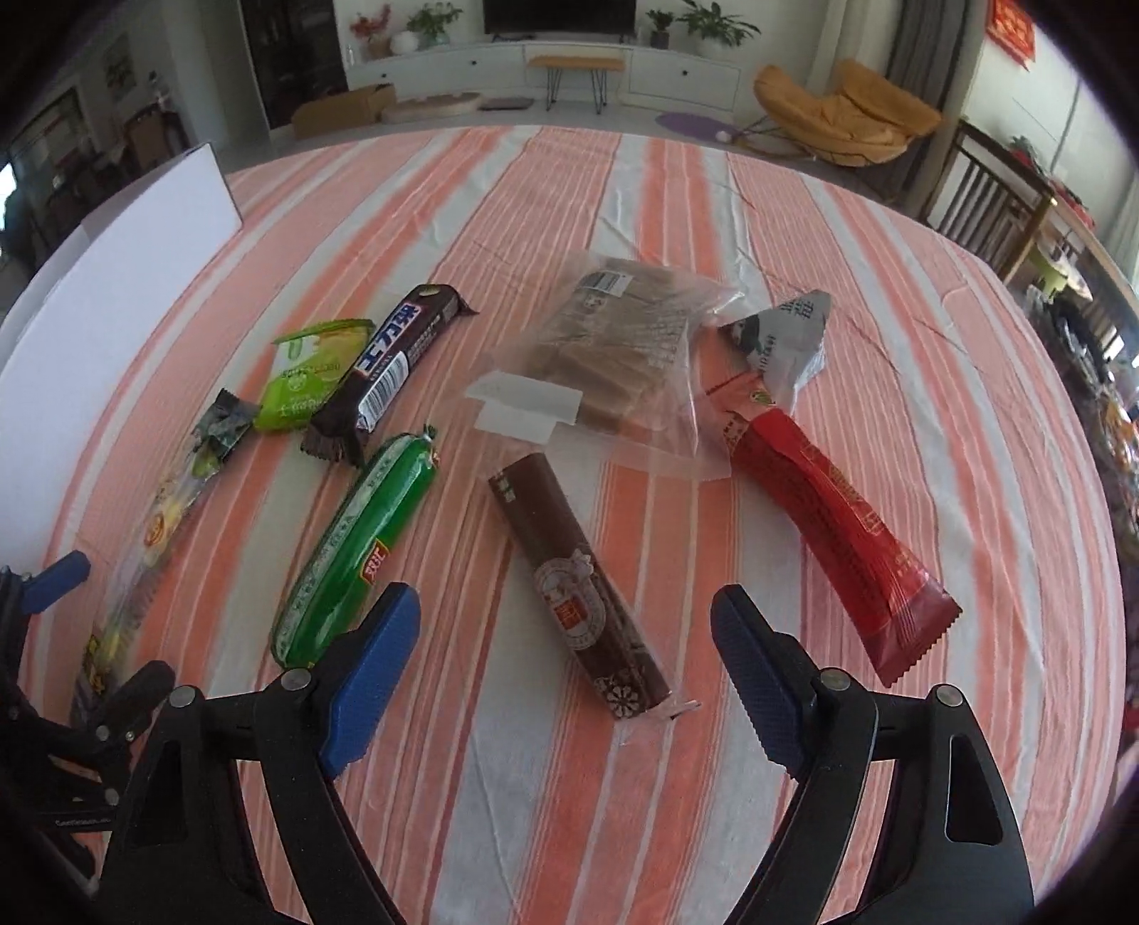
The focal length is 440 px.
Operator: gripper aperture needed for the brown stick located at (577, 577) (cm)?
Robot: Best guess: 2.0 cm.
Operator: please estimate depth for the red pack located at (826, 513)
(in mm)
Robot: Estimated at 124 mm.
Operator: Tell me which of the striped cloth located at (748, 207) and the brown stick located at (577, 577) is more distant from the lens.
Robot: That's the striped cloth.
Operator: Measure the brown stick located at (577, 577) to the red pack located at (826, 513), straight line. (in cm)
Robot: It comes to 8.3 cm.
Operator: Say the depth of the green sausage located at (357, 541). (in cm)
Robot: The depth is 12.6 cm.
